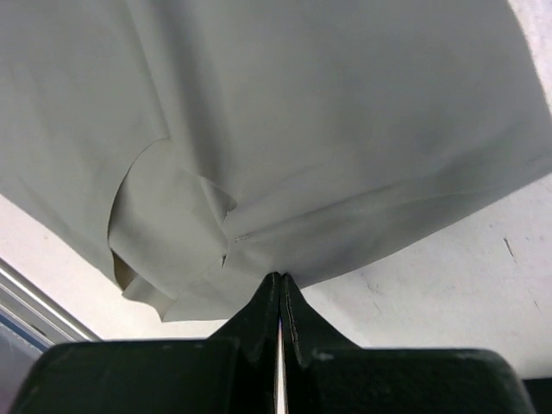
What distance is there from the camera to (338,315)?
0.17 meters

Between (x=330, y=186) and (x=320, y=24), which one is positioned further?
(x=330, y=186)

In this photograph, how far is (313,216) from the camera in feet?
0.44

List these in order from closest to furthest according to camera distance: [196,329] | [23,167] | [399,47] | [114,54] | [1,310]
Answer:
[399,47] → [114,54] → [23,167] → [196,329] → [1,310]

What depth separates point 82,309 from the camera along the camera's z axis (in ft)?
0.79

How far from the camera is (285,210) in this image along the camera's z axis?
0.14 metres

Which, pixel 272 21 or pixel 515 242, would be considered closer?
pixel 272 21

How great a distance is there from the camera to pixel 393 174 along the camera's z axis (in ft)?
0.39

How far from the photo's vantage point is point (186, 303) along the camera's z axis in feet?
0.61

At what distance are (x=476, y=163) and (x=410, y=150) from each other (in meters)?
0.02

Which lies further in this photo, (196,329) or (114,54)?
(196,329)

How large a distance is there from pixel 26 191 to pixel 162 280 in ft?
0.28

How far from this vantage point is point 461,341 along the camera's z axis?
16.4cm

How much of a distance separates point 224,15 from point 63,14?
2.57 inches

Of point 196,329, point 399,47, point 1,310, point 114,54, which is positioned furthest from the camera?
point 1,310

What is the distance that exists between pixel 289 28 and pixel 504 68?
0.06 m

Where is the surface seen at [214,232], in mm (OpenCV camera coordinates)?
(-31, 9, 155)

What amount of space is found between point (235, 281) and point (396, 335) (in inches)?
3.43

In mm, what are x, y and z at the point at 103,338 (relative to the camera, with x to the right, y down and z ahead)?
(-137, 97, 258)

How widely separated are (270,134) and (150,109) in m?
0.05

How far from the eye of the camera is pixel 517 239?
126mm

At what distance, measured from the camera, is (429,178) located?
11.5cm

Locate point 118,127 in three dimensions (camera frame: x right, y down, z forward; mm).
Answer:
(-69, -36, 142)
